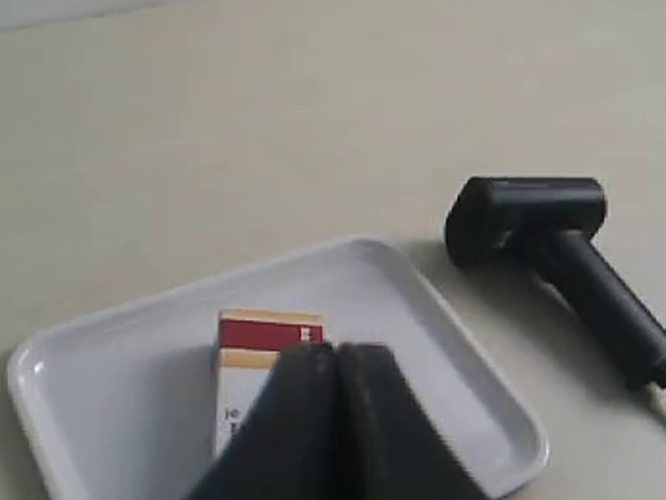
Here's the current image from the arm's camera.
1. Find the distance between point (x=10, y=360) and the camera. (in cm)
52.0 cm
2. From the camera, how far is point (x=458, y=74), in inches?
32.1 in
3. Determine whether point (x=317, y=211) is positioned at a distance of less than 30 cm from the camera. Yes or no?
No
